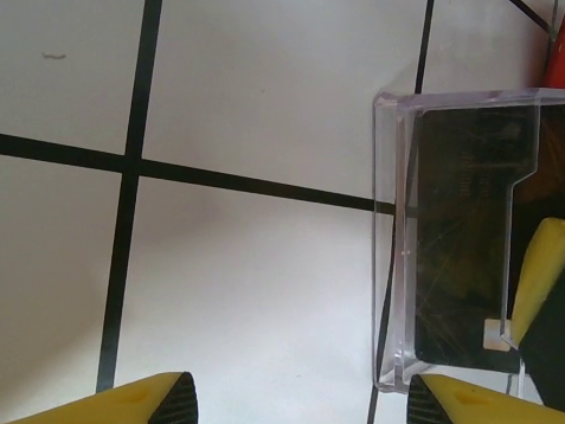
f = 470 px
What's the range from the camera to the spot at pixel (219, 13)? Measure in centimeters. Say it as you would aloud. Twelve centimetres
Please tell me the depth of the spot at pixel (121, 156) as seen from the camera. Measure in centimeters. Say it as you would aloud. Eleven centimetres
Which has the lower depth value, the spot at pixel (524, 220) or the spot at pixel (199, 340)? The spot at pixel (199, 340)
